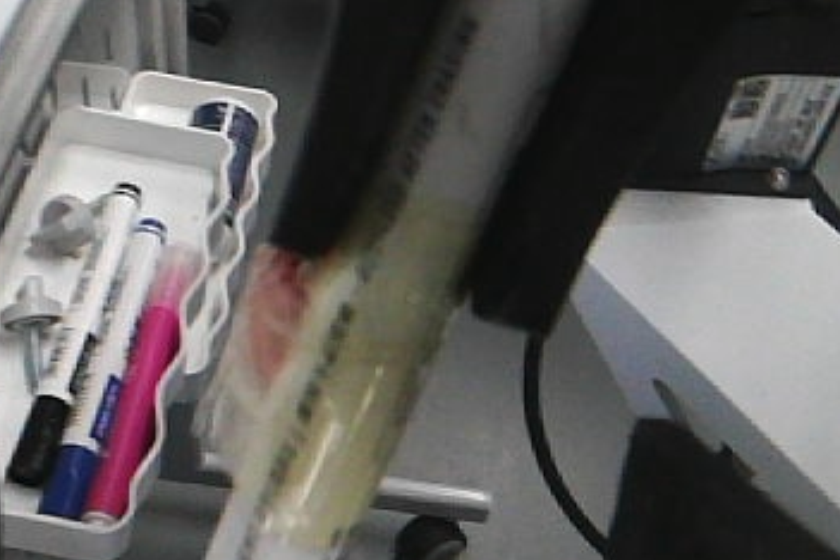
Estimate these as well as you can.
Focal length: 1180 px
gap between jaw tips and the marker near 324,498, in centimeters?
2.5cm
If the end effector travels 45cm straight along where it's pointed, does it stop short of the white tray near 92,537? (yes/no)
no
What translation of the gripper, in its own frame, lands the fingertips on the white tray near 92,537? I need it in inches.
2.9in to the left / 7.7in down / 9.6in forward
